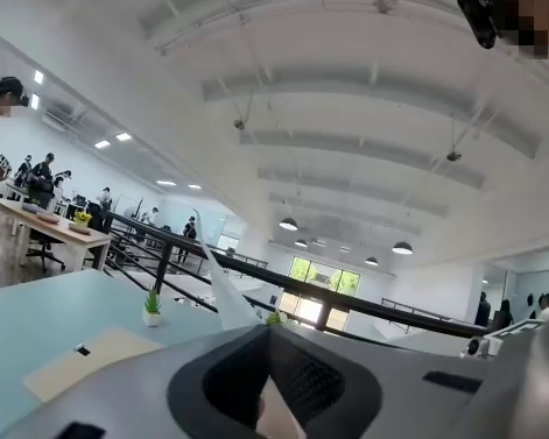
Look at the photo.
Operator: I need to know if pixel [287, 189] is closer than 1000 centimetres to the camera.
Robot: yep
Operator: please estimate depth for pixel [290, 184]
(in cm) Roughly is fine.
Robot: 550 centimetres
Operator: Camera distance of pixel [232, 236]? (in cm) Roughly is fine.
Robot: 586 centimetres
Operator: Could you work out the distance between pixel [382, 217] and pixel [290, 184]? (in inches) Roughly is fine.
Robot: 124 inches
